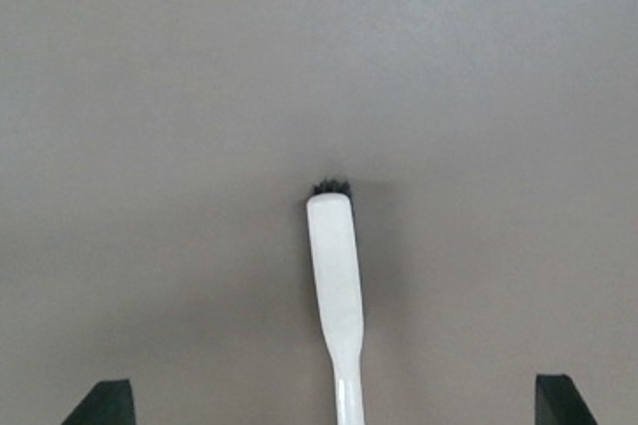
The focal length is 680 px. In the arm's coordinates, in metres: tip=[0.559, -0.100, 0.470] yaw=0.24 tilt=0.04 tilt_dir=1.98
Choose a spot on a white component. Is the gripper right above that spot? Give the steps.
White component: at (327, 209)
Going straight down, the gripper lands at: (367, 166)
Error right in the picture ~ -0.035 m
Error up in the picture ~ -0.033 m
Picture right, in the arm's axes = (cos(yaw), sin(yaw)) = (cos(0.24), sin(0.24)) = (0.971, 0.238)
Picture up, in the arm's axes = (-sin(yaw), cos(yaw)) = (-0.238, 0.971)
Move = error right * picture right + error up * picture up = -0.035 * (0.971, 0.238) + (-0.033) * (-0.238, 0.971) = (-0.026, -0.040) m
New position = tip + move = (0.559, -0.100) + (-0.026, -0.040) = (0.533, -0.140) m
Length of the move = sqrt((-0.026)**2 + (-0.040)**2) = 0.048 m
Lined up (within 0.02 m)? 0.048 >= 0.02, so no
